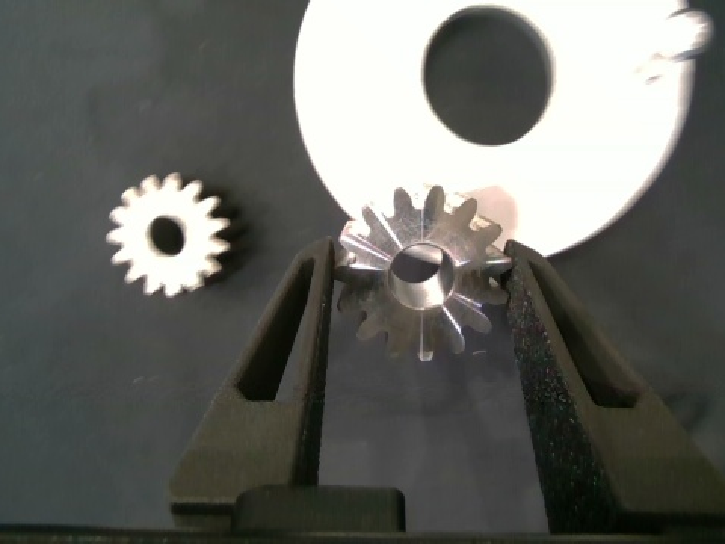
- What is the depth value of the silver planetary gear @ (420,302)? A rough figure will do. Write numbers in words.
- Twelve centimetres
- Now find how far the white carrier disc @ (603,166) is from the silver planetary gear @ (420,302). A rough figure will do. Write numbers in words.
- Ten centimetres
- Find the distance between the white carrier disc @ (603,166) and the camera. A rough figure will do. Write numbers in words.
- Seventeen centimetres
